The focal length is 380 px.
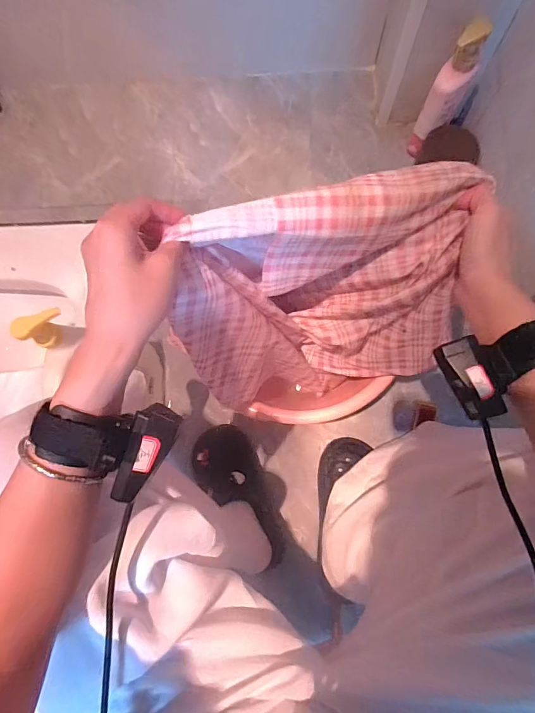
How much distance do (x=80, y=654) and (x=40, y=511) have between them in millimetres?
149

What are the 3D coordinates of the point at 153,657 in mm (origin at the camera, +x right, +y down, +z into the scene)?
(-94, 248, 313)

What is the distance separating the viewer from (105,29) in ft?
2.616

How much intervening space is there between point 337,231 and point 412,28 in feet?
1.814

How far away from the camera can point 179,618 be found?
340 millimetres

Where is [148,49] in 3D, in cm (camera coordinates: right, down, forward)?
(-25.9, -66.7, 82.5)

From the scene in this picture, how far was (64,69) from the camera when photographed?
2.704 feet

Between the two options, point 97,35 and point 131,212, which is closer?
point 131,212

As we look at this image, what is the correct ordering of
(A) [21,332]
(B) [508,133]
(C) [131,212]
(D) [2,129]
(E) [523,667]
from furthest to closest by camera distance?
1. (D) [2,129]
2. (B) [508,133]
3. (A) [21,332]
4. (E) [523,667]
5. (C) [131,212]

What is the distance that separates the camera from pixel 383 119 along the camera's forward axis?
2.617ft

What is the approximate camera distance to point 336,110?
32.58 inches

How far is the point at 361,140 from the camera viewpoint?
81.6 cm

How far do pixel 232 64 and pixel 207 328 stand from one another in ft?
2.502

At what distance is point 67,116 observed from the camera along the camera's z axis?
84.9cm

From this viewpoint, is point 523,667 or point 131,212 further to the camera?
point 523,667

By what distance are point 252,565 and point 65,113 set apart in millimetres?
1006

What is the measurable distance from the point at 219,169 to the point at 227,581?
0.773 m

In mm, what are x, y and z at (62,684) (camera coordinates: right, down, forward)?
(-163, 261, 302)

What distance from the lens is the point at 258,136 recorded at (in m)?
0.825

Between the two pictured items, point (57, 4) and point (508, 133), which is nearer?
point (508, 133)

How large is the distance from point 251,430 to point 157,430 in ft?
1.569

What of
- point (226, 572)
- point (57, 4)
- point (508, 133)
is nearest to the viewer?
point (226, 572)

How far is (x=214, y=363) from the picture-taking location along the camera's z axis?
1.375ft
